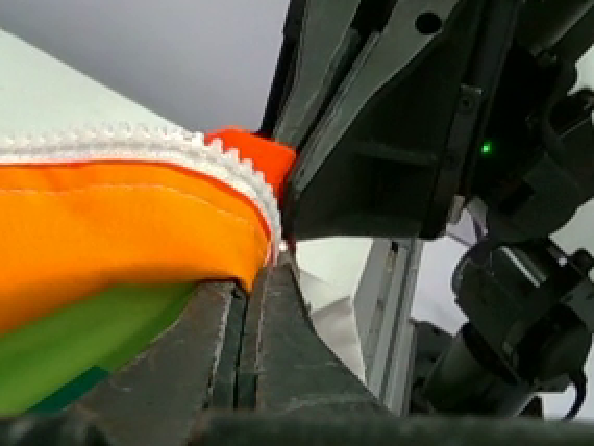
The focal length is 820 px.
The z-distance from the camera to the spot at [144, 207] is 13.5 centimetres.
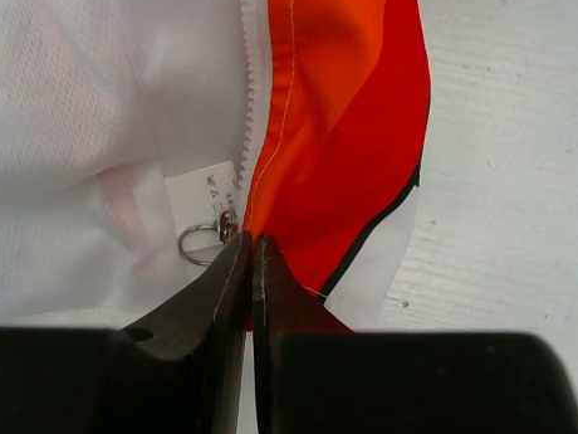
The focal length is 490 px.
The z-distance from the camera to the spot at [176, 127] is 16.3 centimetres.
